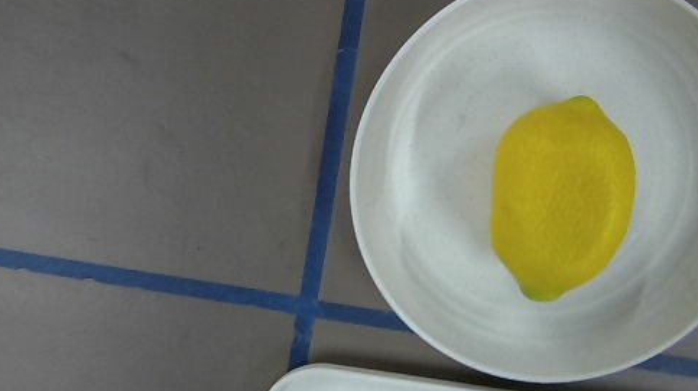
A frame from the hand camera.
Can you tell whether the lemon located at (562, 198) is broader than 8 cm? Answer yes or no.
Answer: no
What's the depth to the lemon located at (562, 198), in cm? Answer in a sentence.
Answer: The camera sees the lemon located at (562, 198) at a depth of 28.2 cm.
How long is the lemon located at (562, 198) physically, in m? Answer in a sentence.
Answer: Based on the photo, the length of the lemon located at (562, 198) is estimated at 0.085 m.
